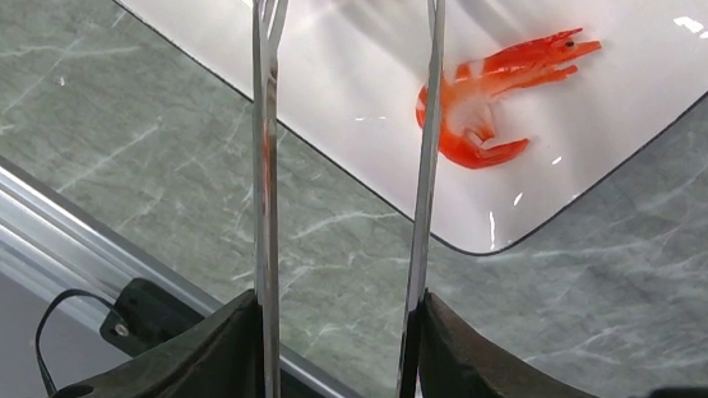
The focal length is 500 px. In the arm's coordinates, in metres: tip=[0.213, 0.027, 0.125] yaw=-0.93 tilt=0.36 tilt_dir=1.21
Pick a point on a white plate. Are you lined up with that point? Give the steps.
White plate: at (666, 1)
Spot straight below the gripper: (388, 170)
Offset right in the image ≈ 0.095 m
Offset up in the image ≈ 0.072 m
Image right, in the arm's axes = (cos(yaw), sin(yaw)) = (cos(-0.93), sin(-0.93)) = (0.598, -0.802)
Image up, in the arm's axes = (-sin(yaw), cos(yaw)) = (0.802, 0.598)
Move = offset right × image right + offset up × image up = 0.095 × (0.598, -0.802) + 0.072 × (0.802, 0.598) = (0.115, -0.033) m
Goal = tip + move = (0.213, 0.027) + (0.115, -0.033) = (0.328, -0.006) m
Length of the move = √(0.115² + (-0.033)²) = 0.120 m
Lined up (within 0.02 m)? 0.120 ≥ 0.02, so no
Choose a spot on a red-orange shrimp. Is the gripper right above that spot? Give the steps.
Red-orange shrimp: at (523, 65)
Spot straight below the gripper: (388, 170)
Offset right in the image ≈ 0.051 m
Offset up in the image ≈ 0.048 m
Image right, in the arm's axes = (cos(yaw), sin(yaw)) = (cos(-0.93), sin(-0.93)) = (0.598, -0.802)
Image up, in the arm's axes = (-sin(yaw), cos(yaw)) = (0.802, 0.598)
Move = offset right × image right + offset up × image up = 0.051 × (0.598, -0.802) + 0.048 × (0.802, 0.598) = (0.069, -0.012) m
Goal = tip + move = (0.213, 0.027) + (0.069, -0.012) = (0.282, 0.015) m
Length of the move = √(0.069² + (-0.012)²) = 0.070 m
Lined up (within 0.02 m)? 0.070 ≥ 0.02, so no
